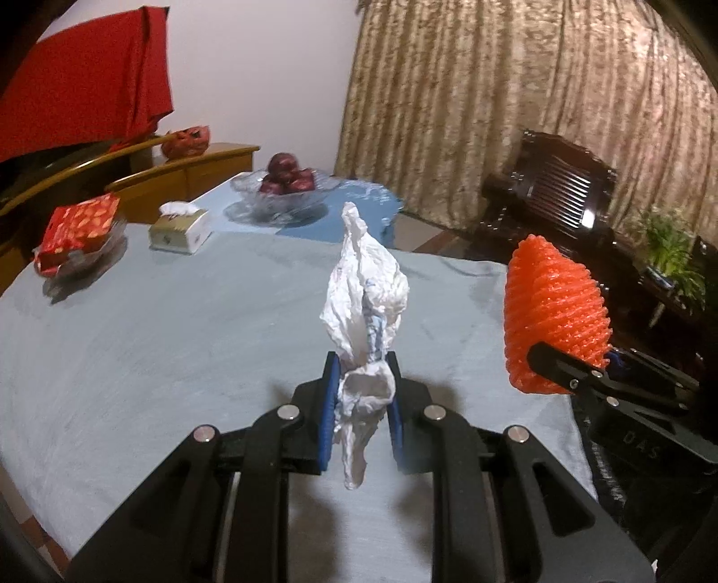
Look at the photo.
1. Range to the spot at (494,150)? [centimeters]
162.6
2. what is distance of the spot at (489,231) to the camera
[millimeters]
1181
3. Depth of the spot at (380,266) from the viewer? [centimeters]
12.6
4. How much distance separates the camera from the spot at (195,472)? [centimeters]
4.9
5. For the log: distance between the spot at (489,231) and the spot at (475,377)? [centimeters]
106.9
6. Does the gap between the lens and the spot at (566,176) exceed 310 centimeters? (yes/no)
No
